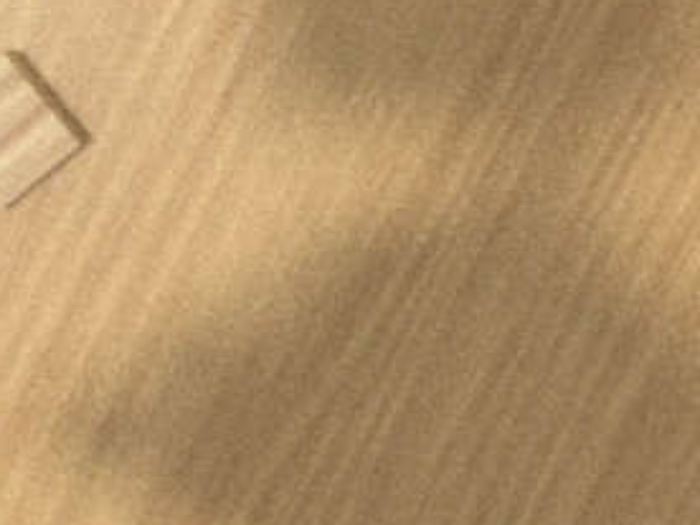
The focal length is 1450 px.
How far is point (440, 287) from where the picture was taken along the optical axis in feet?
1.438

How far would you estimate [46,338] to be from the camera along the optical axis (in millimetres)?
420

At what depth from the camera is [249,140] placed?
0.420m

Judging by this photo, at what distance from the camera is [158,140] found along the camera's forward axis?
0.415m

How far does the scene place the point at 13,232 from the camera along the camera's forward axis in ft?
1.352

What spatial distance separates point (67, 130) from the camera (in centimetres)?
37.9

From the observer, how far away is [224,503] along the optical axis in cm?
43.9

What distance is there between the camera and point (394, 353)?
0.440 metres
